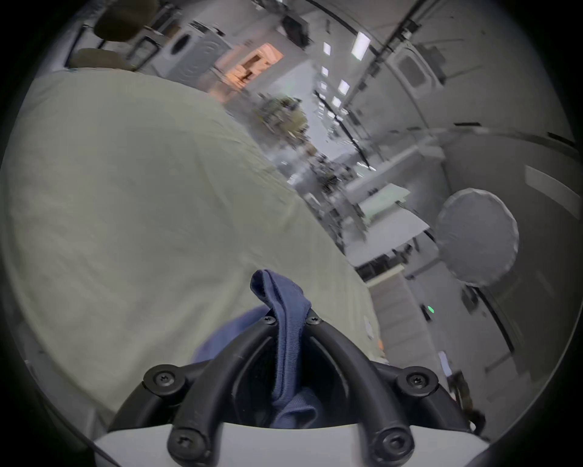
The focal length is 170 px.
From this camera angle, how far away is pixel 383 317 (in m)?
1.10

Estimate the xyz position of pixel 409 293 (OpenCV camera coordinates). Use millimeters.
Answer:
(913, 459, 1093)

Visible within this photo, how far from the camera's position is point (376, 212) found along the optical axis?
384.0 centimetres

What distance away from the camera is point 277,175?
1013mm

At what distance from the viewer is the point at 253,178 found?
681mm

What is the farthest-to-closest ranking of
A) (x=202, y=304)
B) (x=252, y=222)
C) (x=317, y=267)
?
1. (x=317, y=267)
2. (x=252, y=222)
3. (x=202, y=304)

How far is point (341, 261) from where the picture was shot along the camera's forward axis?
3.794 feet

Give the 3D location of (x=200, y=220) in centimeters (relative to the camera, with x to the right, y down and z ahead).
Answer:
(-18.9, -2.8, 32.4)

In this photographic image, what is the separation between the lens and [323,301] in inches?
23.83

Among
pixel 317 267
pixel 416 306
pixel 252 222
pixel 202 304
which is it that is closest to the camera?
pixel 202 304

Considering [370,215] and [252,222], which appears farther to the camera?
[370,215]

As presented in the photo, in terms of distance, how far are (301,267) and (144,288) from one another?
497mm

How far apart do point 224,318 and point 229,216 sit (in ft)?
0.82

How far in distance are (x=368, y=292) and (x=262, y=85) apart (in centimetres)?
739.3

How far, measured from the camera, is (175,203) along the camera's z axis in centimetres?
28.5

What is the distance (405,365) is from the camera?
70.8cm

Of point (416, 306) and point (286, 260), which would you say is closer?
point (286, 260)

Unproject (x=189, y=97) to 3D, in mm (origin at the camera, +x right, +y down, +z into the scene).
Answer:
(-513, -683, 579)

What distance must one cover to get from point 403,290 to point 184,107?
1774mm

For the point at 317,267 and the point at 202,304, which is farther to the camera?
the point at 317,267

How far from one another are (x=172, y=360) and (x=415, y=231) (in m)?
3.45

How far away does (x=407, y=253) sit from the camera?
4197mm

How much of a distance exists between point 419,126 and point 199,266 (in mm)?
8027
